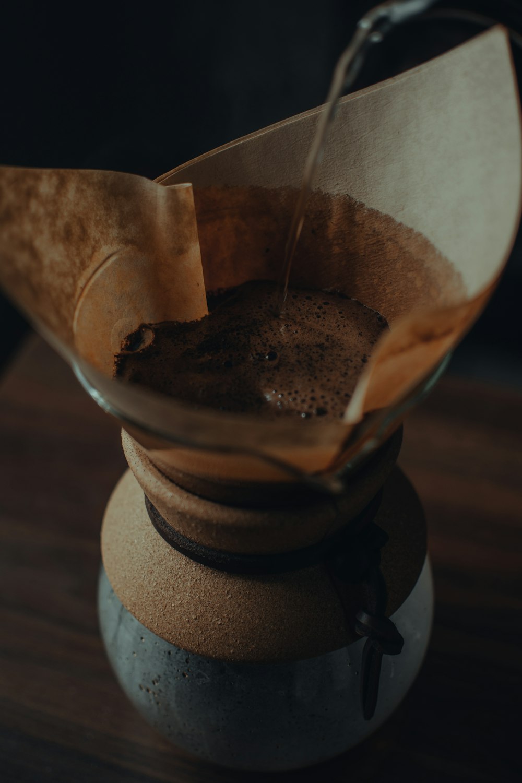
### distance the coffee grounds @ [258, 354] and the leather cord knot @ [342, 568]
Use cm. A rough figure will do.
8cm

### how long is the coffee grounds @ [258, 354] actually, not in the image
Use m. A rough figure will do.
0.09m

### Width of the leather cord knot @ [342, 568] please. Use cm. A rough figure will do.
10cm

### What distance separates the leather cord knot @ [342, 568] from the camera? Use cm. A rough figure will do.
39cm

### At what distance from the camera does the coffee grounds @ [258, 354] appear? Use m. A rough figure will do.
0.39m

